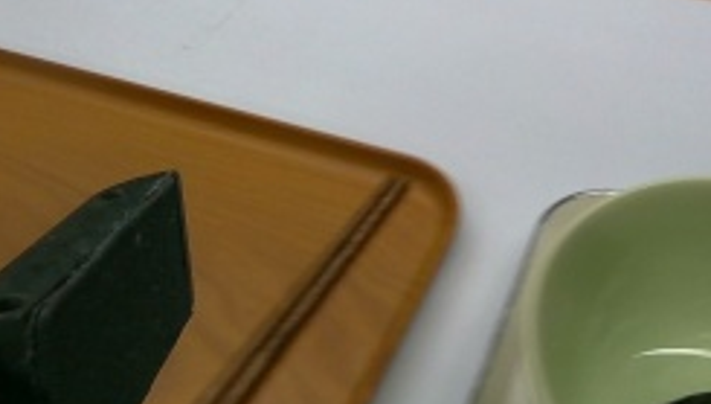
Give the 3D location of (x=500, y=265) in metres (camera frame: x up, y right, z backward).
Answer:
(-0.025, 0.058, -0.248)

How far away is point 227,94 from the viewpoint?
351mm

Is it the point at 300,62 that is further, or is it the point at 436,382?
the point at 300,62

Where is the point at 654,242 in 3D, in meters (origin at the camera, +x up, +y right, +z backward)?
(-0.012, 0.090, -0.184)

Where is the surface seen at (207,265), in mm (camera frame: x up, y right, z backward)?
(-25, -59, -260)

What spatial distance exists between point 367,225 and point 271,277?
0.044 metres

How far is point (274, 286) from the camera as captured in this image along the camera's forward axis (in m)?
0.249

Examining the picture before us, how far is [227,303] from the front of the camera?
245 millimetres

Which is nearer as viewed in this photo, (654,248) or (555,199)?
(654,248)

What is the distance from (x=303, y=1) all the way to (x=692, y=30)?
24.7cm

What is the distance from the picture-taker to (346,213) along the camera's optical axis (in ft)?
0.897

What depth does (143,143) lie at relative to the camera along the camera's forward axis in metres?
0.322

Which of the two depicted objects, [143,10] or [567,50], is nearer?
[567,50]

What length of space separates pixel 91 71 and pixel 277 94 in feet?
0.398

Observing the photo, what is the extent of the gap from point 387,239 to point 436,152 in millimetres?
62

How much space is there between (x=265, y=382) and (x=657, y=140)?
0.684 ft

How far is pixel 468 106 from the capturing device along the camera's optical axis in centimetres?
32.4

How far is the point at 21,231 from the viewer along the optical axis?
285mm

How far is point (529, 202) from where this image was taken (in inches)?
10.65

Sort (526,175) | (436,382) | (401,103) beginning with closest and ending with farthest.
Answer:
(436,382) < (526,175) < (401,103)

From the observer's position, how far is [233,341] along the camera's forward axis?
0.764 feet

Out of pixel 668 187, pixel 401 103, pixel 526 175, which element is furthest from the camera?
pixel 401 103

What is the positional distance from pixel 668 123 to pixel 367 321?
0.183 m
